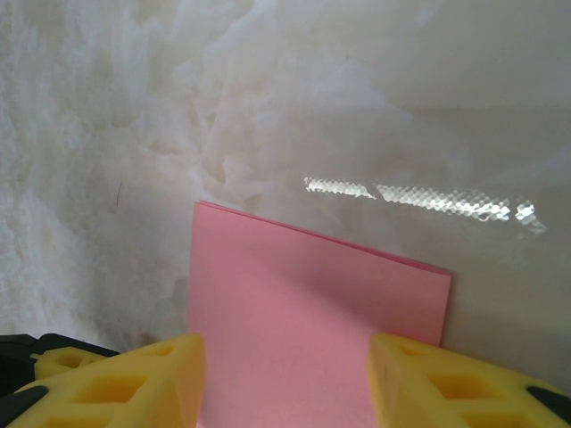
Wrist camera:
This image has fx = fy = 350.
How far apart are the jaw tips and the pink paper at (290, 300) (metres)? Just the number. 0.019
